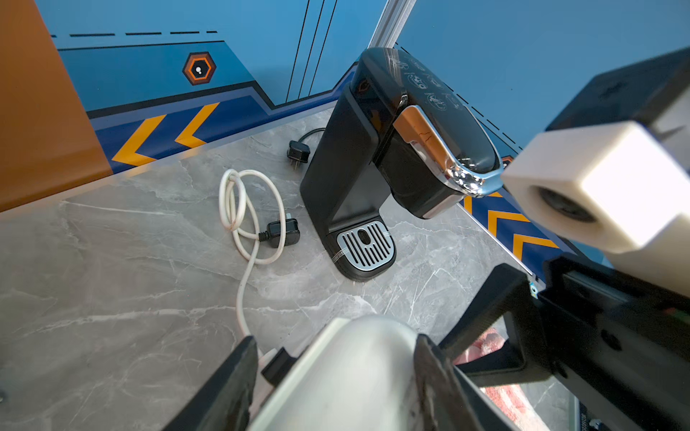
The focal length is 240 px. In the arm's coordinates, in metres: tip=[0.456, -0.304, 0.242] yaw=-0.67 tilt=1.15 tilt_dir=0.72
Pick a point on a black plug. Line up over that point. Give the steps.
Black plug: pixel (271, 235)
Going straight down, the gripper lands at: (336, 348)
Error right in the image ≈ -0.017 m
Error up in the image ≈ 0.164 m
Image right, in the arm's axes = (cos(yaw), sin(yaw)) = (cos(-0.67), sin(-0.67)) = (0.784, -0.621)
Image up, in the arm's axes = (-sin(yaw), cos(yaw)) = (0.621, 0.784)
Move = error right · image right + error up · image up = -0.017 · (0.784, -0.621) + 0.164 · (0.621, 0.784) = (0.089, 0.139) m
Target = tip + move = (0.456, -0.304) + (0.089, 0.139) = (0.545, -0.165) m
Length of the move = √(0.089² + 0.139²) = 0.165 m
Already lined up (within 0.02 m)? 0.165 ≥ 0.02, so no
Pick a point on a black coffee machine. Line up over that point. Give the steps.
Black coffee machine: pixel (406, 142)
Going straight down, the gripper lands at: (336, 348)
Error right in the image ≈ 0.085 m
Error up in the image ≈ 0.186 m
Image right, in the arm's axes = (cos(yaw), sin(yaw)) = (cos(-0.67), sin(-0.67)) = (0.784, -0.621)
Image up, in the arm's axes = (-sin(yaw), cos(yaw)) = (0.621, 0.784)
Move = error right · image right + error up · image up = 0.085 · (0.784, -0.621) + 0.186 · (0.621, 0.784) = (0.182, 0.093) m
Target = tip + move = (0.456, -0.304) + (0.182, 0.093) = (0.638, -0.211) m
Length of the move = √(0.182² + 0.093²) = 0.204 m
Already lined up (within 0.02 m)? 0.204 ≥ 0.02, so no
